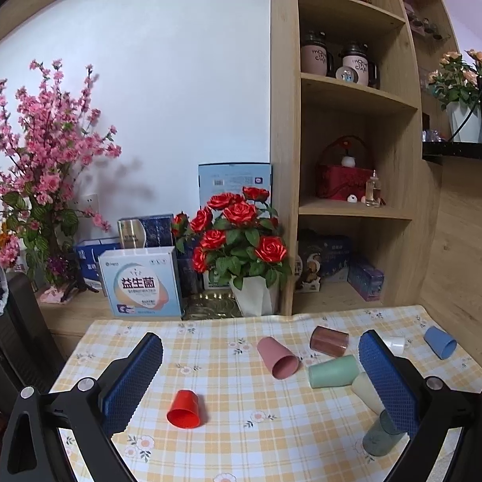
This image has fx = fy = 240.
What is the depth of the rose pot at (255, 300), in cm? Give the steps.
Real span ≈ 13.7 cm
Opposite edges: (235, 297), (278, 295)
Span in pixels = √((278 - 235)² + (297 - 295)²) = 43 px
Distance from the camera = focal length · real span / span in pixels = 240 · 13.7 / 43 = 76.5 cm
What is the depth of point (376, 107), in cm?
65.5
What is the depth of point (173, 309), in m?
0.817
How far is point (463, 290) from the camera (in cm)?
58.6
